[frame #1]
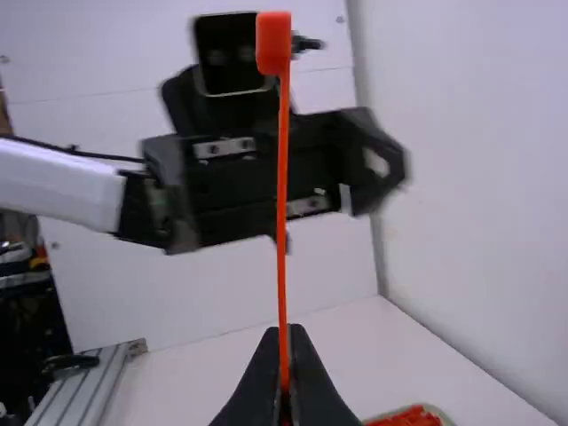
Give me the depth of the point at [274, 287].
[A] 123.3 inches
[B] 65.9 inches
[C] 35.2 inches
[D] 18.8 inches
[C] 35.2 inches
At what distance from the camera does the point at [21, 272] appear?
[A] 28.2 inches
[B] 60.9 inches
[B] 60.9 inches
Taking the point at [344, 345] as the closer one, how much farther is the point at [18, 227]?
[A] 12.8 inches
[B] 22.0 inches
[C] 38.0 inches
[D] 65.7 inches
[C] 38.0 inches
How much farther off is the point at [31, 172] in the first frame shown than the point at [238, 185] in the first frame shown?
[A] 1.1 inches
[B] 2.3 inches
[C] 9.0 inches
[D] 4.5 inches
[B] 2.3 inches
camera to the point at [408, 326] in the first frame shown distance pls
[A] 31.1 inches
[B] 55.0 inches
[A] 31.1 inches
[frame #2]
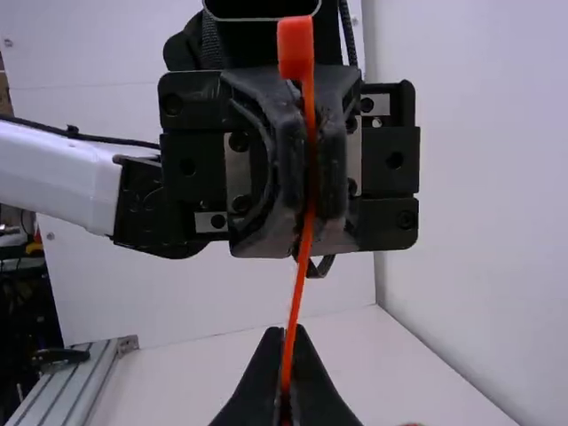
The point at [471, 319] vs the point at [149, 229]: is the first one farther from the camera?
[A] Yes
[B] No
[A] Yes
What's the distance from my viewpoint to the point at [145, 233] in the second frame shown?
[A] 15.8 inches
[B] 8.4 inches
[B] 8.4 inches
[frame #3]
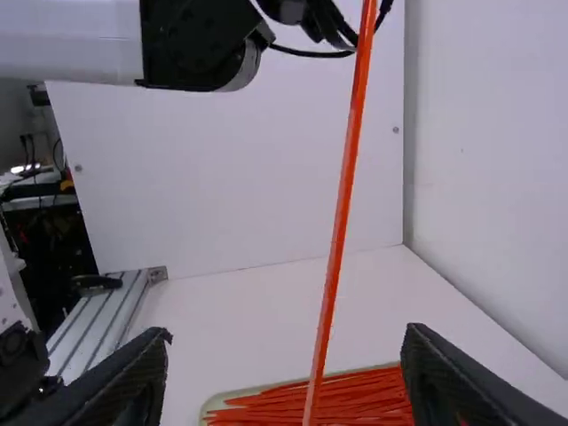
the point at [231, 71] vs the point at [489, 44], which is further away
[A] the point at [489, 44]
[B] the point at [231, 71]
[A] the point at [489, 44]
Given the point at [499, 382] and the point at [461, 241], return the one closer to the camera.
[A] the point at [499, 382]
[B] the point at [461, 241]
[A] the point at [499, 382]
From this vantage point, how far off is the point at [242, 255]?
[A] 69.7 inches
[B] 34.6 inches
[B] 34.6 inches
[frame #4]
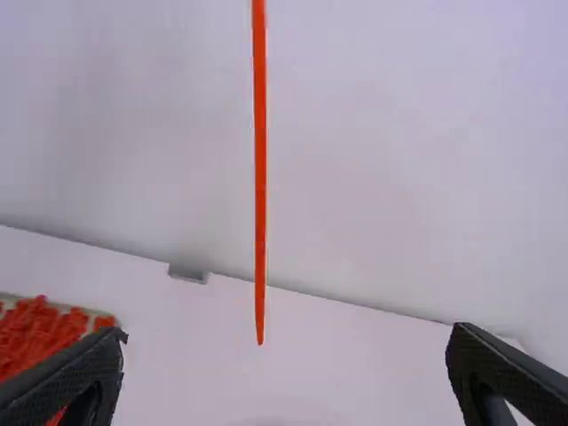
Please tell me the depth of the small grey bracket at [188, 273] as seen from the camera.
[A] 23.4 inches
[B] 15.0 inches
[A] 23.4 inches
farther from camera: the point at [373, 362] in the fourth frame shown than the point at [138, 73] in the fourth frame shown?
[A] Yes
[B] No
[A] Yes
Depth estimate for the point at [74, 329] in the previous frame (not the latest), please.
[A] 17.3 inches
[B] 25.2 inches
[B] 25.2 inches
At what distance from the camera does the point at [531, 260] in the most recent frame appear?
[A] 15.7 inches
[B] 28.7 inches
[B] 28.7 inches
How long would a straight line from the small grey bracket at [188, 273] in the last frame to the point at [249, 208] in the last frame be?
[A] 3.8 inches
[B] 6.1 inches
[B] 6.1 inches
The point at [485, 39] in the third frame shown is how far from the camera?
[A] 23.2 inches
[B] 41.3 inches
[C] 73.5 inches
[A] 23.2 inches
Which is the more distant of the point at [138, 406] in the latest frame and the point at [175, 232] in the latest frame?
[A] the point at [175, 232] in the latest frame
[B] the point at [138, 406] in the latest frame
[A] the point at [175, 232] in the latest frame
